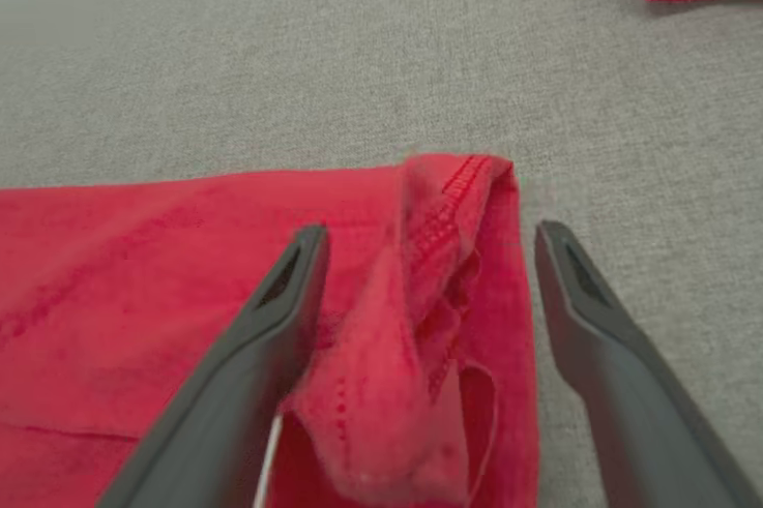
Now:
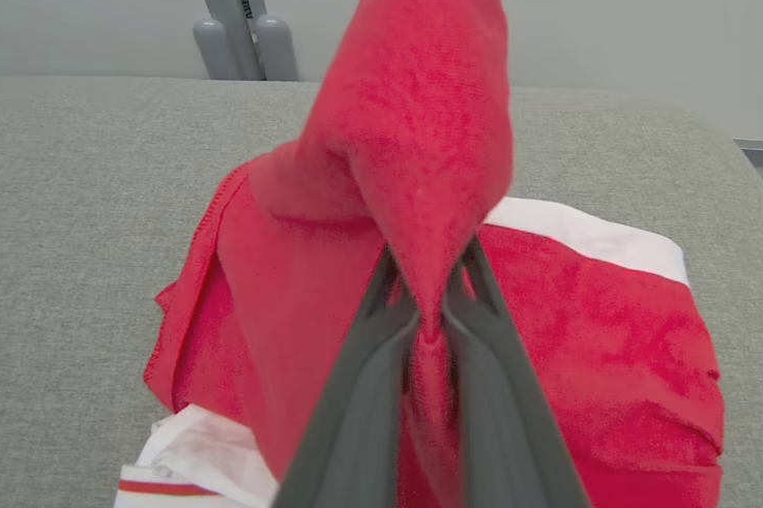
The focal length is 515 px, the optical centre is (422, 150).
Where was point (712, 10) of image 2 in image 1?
out of view
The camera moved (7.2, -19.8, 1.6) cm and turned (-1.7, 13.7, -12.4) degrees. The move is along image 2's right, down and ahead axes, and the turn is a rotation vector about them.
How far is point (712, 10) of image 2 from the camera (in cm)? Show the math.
Same point in image 1: out of view, so can't triangulate
Depth by eye ≈ 58.3 cm
